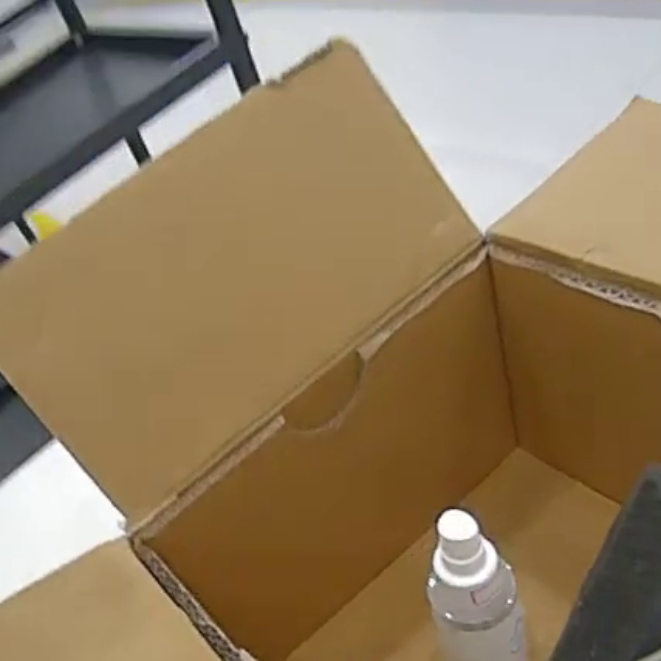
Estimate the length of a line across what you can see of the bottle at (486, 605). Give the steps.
Actual span ≈ 3.7 cm
Edges: (432, 619), (518, 598)
Span in pixels = √((518 − 432)² + (619 − 598)²) = 89 px
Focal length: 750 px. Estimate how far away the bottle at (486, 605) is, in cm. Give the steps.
Depth = focal length × actual span / span in pixels = 750 × 3.7 / 89 = 31.2 cm
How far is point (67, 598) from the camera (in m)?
0.300
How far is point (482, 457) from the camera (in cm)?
46.0
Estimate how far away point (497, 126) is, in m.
1.826
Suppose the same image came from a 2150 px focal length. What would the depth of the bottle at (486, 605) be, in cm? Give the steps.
Depth = focal length × actual span / span in pixels = 2150 × 3.7 / 89 = 89.4 cm
